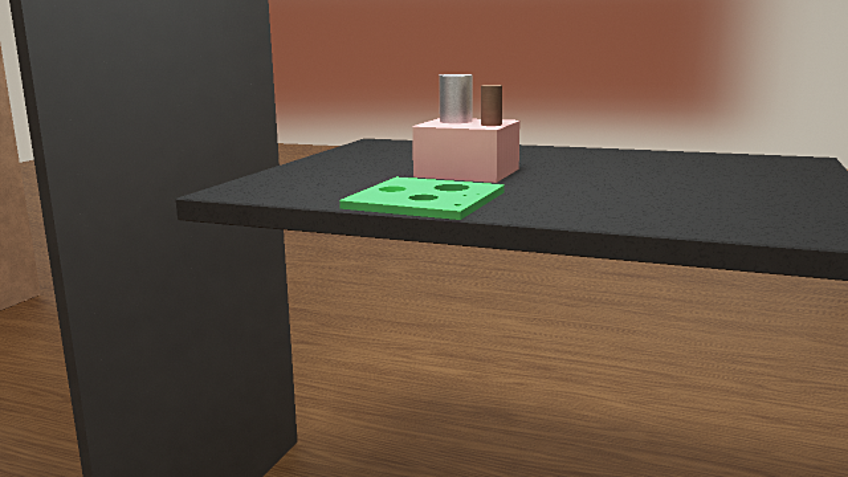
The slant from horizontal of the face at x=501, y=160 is 90°.
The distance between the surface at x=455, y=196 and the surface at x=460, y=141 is 0.162 m.
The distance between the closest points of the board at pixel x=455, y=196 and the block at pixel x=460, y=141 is 0.057 m.
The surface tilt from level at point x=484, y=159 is 90°.
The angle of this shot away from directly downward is 74°.
